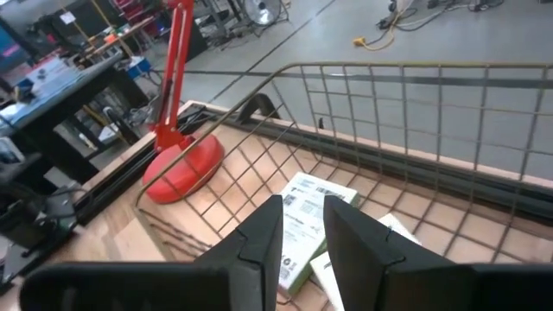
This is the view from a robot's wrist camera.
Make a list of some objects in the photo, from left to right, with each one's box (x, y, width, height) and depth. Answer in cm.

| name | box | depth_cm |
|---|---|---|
| black workbench | [0, 54, 148, 139] | 74.3 |
| red desk lamp | [143, 0, 81, 204] | 42.3 |
| white green box | [279, 173, 80, 123] | 30.2 |

